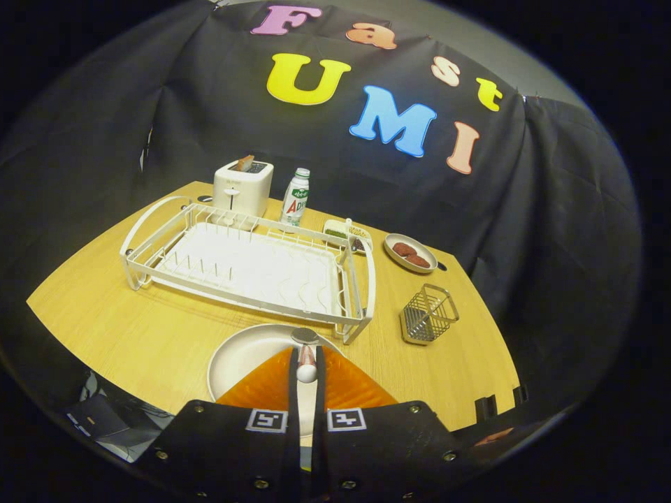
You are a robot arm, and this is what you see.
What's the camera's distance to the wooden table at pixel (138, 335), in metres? 0.218
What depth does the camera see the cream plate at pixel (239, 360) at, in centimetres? 24.6
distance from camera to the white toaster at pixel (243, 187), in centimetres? 45.4
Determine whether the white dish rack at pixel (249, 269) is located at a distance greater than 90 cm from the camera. no
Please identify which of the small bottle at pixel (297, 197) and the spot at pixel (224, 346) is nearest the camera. spot at pixel (224, 346)
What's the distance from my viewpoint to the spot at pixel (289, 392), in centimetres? 8.2
